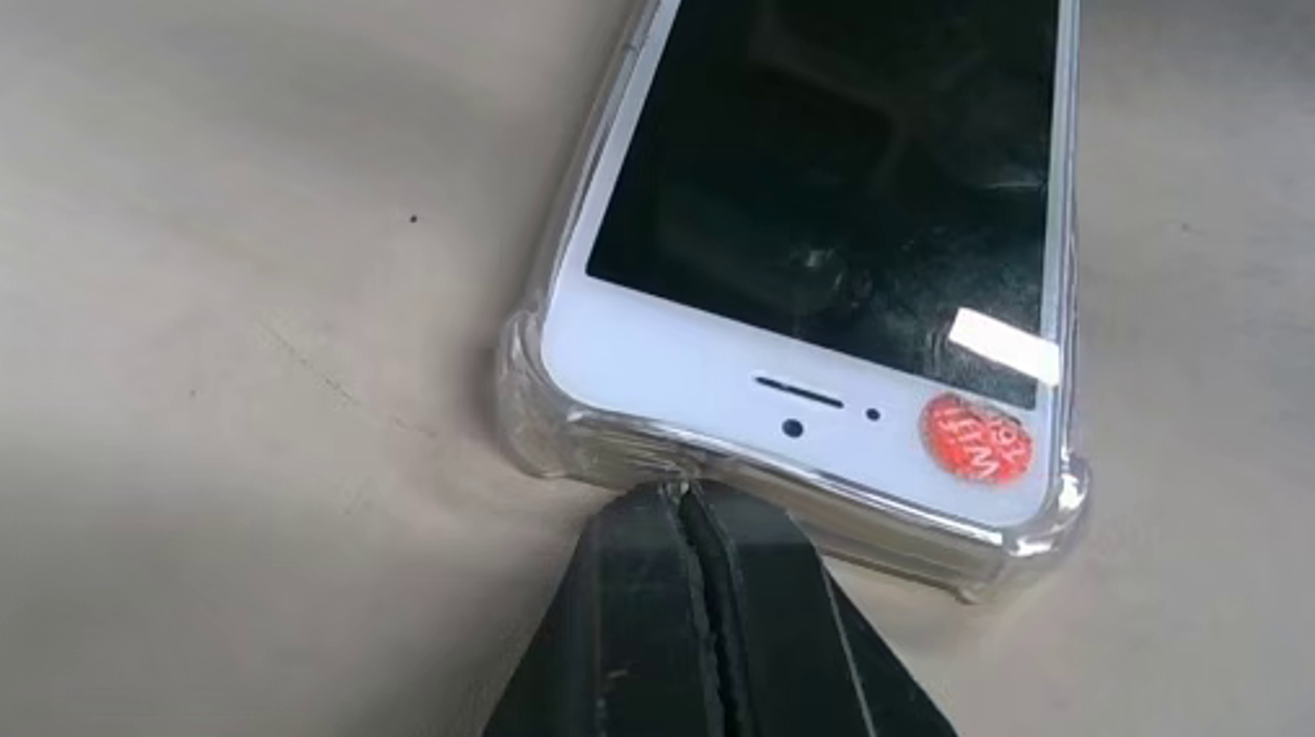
Along the camera's viewing axis, the white smartphone is 111 mm out.
Along the camera's viewing axis, the case is 100 mm out.
Along the camera's viewing axis, the red sticker is 103 mm out.
The true width of the red sticker is 11 mm.
Going straight from the white smartphone seen at (816, 272) to the case seen at (557, 435) covers 35 mm.
